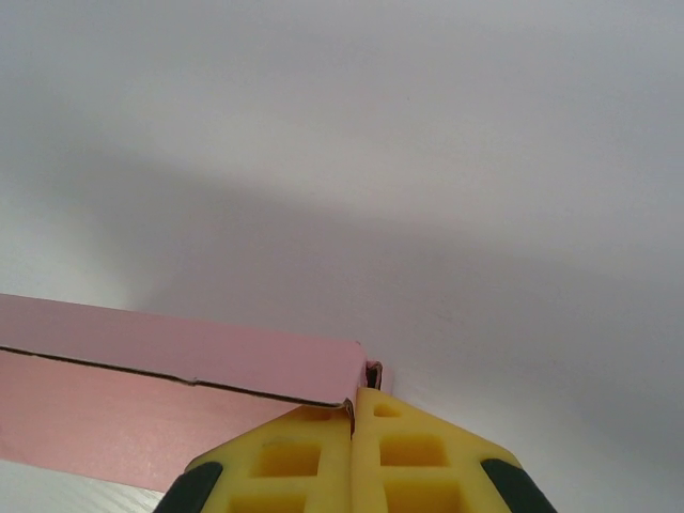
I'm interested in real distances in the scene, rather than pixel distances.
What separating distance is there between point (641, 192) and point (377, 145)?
0.141 meters

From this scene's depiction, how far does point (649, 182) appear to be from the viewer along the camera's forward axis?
21.6 centimetres

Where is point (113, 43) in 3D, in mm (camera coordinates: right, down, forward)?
(-164, -151, 294)

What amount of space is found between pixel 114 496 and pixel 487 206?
0.776ft

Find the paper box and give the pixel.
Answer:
[161, 401]

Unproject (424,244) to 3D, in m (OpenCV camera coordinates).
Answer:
(0.042, -0.006, 0.221)

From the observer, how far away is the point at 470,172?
9.05 inches

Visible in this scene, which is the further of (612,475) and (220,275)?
(220,275)

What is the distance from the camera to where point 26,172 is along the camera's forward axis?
0.878ft

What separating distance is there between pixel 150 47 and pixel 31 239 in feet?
0.495

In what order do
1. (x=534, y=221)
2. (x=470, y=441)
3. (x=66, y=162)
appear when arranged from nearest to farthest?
(x=470, y=441) → (x=534, y=221) → (x=66, y=162)

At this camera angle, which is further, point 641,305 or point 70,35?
point 70,35

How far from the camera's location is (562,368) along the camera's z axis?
0.194m

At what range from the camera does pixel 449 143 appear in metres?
0.237

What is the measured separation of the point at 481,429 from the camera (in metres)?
0.190

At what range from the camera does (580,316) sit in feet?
0.655

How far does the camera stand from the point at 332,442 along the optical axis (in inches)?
2.74

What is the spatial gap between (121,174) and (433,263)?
197 millimetres
